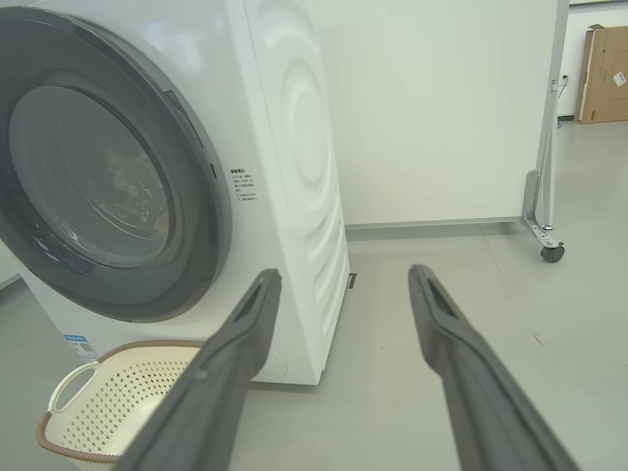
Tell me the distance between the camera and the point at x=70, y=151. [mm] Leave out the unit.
561

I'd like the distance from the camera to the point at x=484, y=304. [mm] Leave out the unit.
794

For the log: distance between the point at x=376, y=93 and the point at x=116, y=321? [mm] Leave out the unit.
886

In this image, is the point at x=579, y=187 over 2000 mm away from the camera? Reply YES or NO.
NO

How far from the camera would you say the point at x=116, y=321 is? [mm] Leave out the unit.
691

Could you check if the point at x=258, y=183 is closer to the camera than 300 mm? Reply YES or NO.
NO

